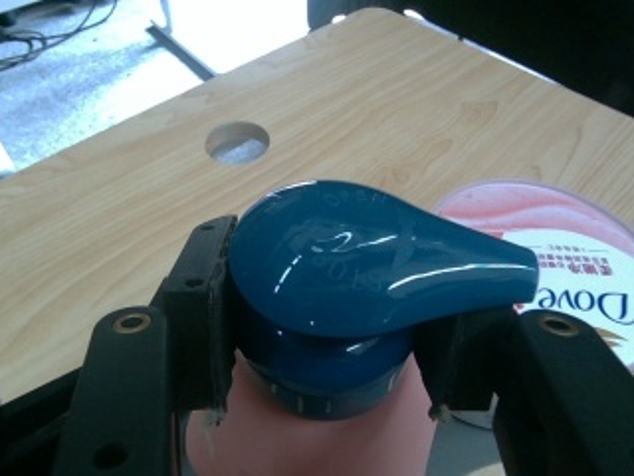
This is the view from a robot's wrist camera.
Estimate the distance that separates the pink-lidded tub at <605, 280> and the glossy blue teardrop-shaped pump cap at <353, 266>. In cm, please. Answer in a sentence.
distance from the pink-lidded tub at <605, 280> to the glossy blue teardrop-shaped pump cap at <353, 266> is roughly 14.4 cm
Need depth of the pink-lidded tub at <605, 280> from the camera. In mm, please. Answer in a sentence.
The pink-lidded tub at <605, 280> appears at a camera distance of 165 mm.
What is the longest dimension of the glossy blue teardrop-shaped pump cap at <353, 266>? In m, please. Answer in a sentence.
Tip to tip, the glossy blue teardrop-shaped pump cap at <353, 266> measures about 0.056 m.
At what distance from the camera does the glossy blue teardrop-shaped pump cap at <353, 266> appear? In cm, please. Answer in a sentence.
Looking through the camera, the glossy blue teardrop-shaped pump cap at <353, 266> is about 7.7 cm away.
